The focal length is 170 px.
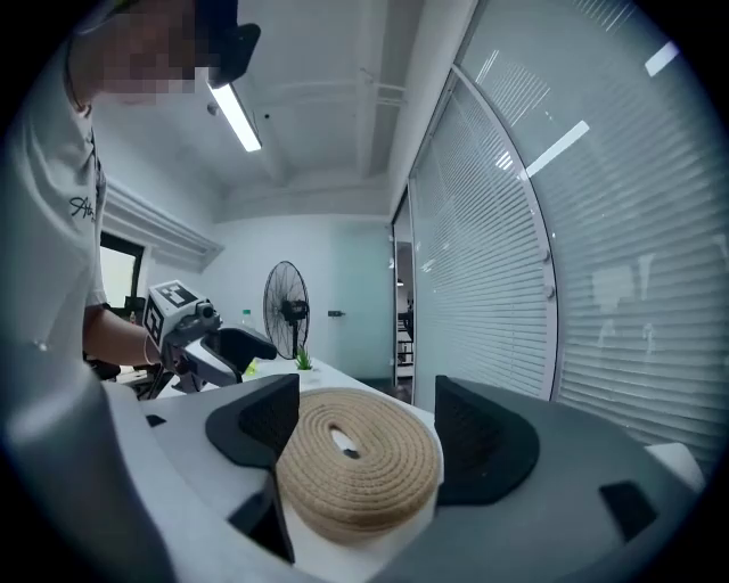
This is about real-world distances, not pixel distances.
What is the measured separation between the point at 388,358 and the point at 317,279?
147.2 centimetres

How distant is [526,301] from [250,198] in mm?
3665

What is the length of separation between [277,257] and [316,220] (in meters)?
0.806

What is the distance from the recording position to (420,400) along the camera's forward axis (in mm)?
1212

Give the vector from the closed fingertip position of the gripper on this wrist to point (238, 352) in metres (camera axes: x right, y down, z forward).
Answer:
(-0.205, 0.047, 0.135)

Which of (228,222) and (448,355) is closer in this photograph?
(448,355)

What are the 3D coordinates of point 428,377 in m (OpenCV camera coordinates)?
(0.450, 0.607, 1.118)

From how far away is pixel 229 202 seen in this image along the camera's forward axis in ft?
8.052

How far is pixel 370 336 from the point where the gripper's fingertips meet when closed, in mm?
2250

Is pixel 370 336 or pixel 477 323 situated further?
pixel 370 336

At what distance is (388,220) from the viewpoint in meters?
2.499

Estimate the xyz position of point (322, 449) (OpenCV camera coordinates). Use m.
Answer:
(-0.050, 0.182, 0.156)

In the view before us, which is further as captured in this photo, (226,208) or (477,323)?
(226,208)

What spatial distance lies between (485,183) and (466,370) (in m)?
0.818

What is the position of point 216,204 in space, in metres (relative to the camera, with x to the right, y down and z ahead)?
(-2.724, -1.618, 2.364)

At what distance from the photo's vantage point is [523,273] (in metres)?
0.418

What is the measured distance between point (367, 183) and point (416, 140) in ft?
5.163

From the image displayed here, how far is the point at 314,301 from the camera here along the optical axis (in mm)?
2285

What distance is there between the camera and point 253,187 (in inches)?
98.96

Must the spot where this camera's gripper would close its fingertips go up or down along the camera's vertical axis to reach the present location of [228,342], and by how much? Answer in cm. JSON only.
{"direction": "down", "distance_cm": 2.8}

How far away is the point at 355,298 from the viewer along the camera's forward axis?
232.3cm

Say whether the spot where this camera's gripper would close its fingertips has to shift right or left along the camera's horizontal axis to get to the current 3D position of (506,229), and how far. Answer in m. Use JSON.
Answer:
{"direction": "right", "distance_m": 0.492}

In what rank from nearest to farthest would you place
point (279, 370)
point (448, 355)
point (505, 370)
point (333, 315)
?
point (505, 370), point (279, 370), point (448, 355), point (333, 315)

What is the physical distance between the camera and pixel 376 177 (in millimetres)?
2653

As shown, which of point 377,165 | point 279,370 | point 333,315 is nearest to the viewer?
point 279,370

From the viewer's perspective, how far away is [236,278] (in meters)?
2.275

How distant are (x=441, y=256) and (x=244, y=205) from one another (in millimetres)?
3231
